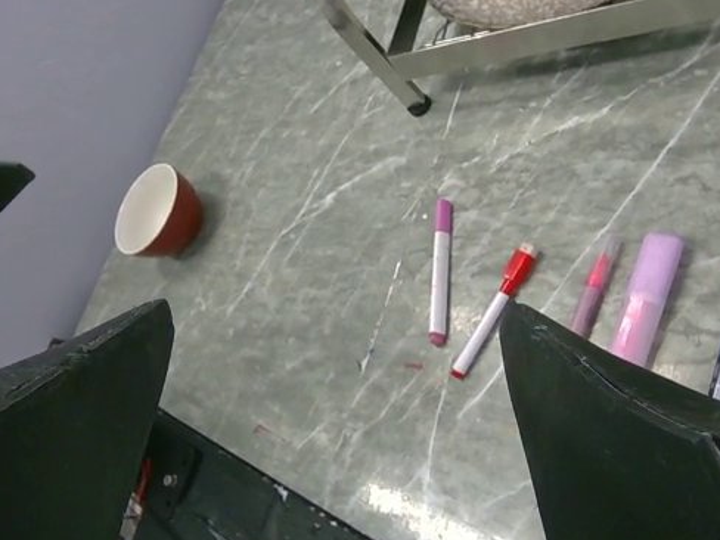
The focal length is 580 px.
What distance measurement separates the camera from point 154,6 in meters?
0.850

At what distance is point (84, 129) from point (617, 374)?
85.7 centimetres

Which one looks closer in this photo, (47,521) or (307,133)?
(47,521)

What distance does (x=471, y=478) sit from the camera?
40.4 centimetres

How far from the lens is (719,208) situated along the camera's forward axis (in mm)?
366

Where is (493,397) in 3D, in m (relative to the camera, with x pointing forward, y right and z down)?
(0.414, 0.094, 0.090)

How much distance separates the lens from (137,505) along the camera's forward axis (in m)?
0.590

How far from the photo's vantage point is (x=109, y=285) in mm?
791

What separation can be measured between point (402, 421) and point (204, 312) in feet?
0.955

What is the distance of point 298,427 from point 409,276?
163 millimetres

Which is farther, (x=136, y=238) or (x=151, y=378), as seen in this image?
(x=136, y=238)

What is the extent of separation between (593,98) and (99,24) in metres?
0.687

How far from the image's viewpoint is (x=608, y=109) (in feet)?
1.430

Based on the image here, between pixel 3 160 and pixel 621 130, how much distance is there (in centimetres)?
73.0

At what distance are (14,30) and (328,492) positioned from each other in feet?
2.264

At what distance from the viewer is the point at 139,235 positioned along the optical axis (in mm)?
706

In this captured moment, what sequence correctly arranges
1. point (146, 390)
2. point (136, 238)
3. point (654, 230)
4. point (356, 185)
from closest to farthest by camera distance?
point (146, 390)
point (654, 230)
point (356, 185)
point (136, 238)

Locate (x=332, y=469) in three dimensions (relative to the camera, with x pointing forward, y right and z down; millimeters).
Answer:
(474, -22, 161)

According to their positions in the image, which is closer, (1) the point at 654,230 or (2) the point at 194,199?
(1) the point at 654,230

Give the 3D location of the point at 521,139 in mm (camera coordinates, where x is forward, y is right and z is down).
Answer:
(473, 133, -107)

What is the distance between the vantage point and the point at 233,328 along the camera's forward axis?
60.7 centimetres

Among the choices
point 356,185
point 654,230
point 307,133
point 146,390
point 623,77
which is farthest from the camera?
point 307,133

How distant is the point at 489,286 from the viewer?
0.446 meters
